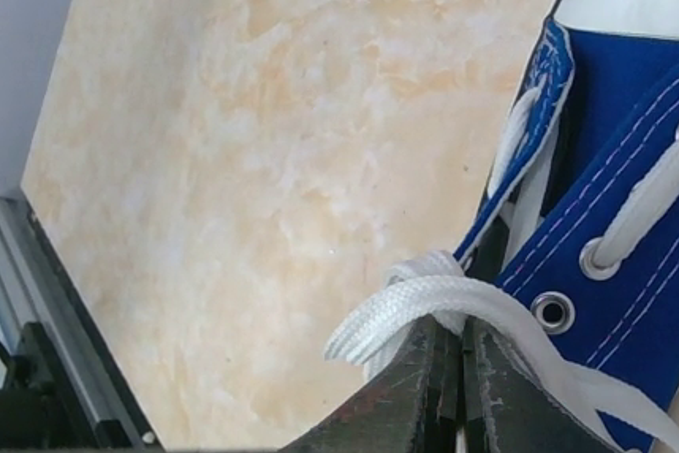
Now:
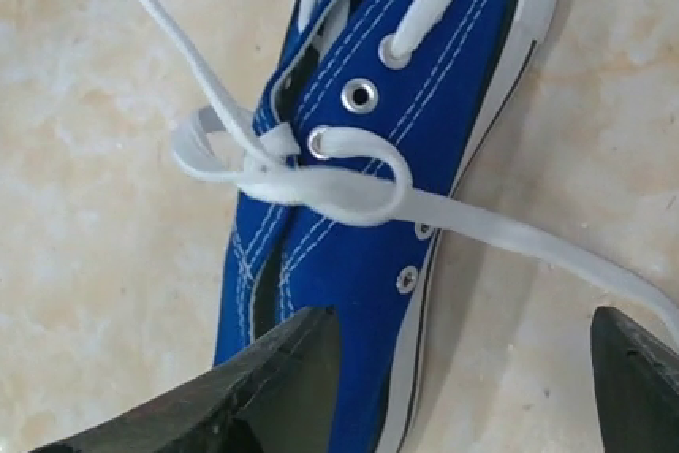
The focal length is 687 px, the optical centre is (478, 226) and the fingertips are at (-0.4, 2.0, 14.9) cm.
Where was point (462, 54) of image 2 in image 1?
out of view
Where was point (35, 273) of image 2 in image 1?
[256, 361]
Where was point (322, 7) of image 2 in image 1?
[517, 168]
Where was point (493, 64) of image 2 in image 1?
out of view
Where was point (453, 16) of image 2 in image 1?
out of view
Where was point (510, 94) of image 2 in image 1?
out of view
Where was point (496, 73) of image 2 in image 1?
out of view
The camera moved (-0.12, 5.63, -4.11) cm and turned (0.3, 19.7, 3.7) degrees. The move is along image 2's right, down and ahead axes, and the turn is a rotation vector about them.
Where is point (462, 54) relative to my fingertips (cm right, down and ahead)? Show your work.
Same point in image 1: out of view, so can't triangulate
Depth by eye ≈ 20.0 cm
Right of the camera = (x − centre x) × depth ÷ focal length = (462 − 478) × 20.0 ÷ 687 = -0.5 cm
Down from the camera = (y − centre y) × depth ÷ focal length = (54 − 226) × 20.0 ÷ 687 = -5.0 cm
Offset = (right, down, depth) − fingertips = (-0.5, -5.0, 20.0) − (-0.4, 2.0, 14.9) = (-0.1, -7.0, 5.1) cm
Between the fingers? no
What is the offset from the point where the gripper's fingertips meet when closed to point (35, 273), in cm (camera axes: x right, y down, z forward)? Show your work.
Same point in image 1: (256, 361)
Lens distortion: small
Without the rotation = (256, 361) rotated by (-0.3, -19.7, -3.7) degrees = (-39, 417)
Disparity in y = 417 − 273 = 144 px
Pixels from centre = 417 − 226 = 191 px
Depth = (focal length × move down − pixels from centre × move ahead) ÷ disparity = (687 × 5.63 − 191 × (-4.11)) ÷ 144 = (3867.81 − (-785.01)) ÷ 144 = 4652.82 ÷ 144 = 32.3 cm
Right of the camera ≈ -21.0 cm
Down from the camera ≈ 2.2 cm
Offset = (right, down, depth) − fingertips = (-21.0, 2.2, 32.3) − (-0.4, 2.0, 14.9) = (-20.6, 0.2, 17.4) cm
Between the fingers? no
